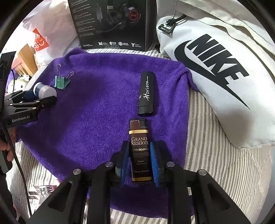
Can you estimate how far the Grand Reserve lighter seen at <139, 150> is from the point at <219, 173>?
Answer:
Approximately 129 millimetres
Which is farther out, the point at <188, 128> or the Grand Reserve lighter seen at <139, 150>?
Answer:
The point at <188, 128>
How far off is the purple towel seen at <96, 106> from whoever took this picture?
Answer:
Approximately 154 millimetres
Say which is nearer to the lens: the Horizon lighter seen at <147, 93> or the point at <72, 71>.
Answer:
The Horizon lighter seen at <147, 93>
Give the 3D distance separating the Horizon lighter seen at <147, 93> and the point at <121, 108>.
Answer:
Approximately 42 millimetres
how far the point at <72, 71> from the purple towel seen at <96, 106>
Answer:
Approximately 138 millimetres
